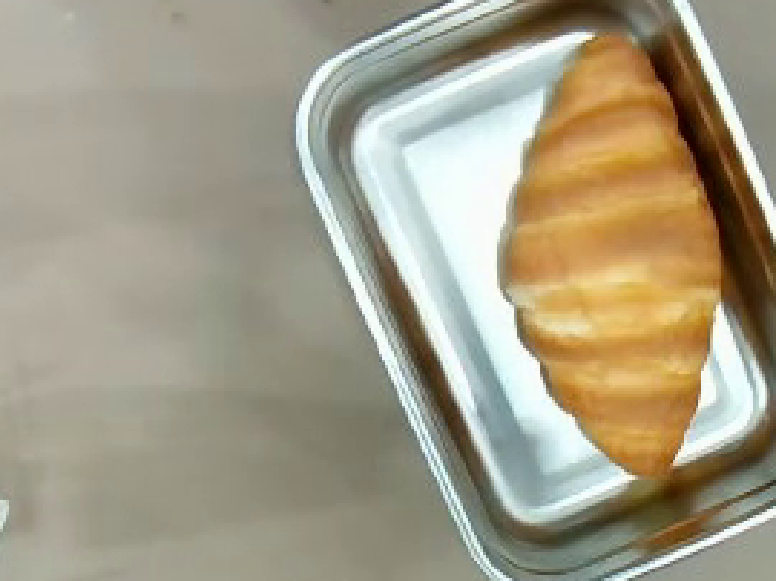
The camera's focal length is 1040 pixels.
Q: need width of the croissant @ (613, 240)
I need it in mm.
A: 69 millimeters
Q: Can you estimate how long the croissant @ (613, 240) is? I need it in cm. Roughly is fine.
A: 12 centimeters
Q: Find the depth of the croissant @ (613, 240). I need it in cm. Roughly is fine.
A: 32 centimeters
